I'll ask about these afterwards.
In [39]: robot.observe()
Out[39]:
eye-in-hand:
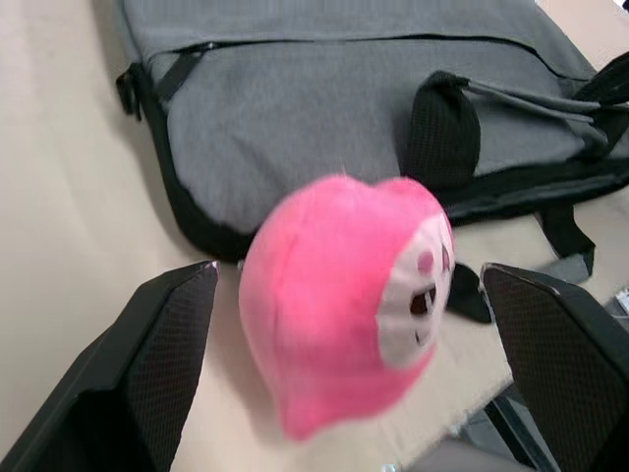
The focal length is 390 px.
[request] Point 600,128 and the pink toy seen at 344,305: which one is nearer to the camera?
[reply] The pink toy seen at 344,305.
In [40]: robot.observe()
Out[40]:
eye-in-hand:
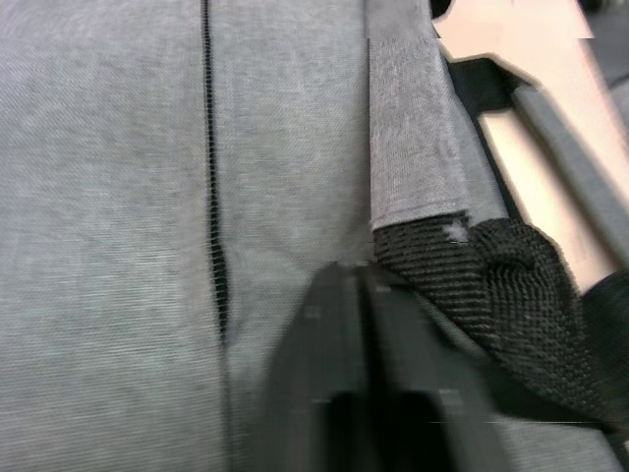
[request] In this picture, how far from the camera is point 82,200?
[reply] Depth: 10.2 centimetres.
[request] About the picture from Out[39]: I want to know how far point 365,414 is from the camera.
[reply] I'd say 12.6 centimetres.
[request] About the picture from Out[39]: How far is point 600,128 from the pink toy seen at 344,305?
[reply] Estimated: 25.9 centimetres.
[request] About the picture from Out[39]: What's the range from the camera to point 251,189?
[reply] Depth: 15.5 centimetres.
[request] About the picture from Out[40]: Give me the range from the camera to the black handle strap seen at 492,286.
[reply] Looks like 8.2 centimetres.
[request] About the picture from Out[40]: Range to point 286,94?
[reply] 12.1 centimetres or so.
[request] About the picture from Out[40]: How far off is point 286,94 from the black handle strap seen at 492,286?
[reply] roughly 8.1 centimetres
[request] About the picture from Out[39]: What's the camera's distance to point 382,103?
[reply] 18.8 centimetres.
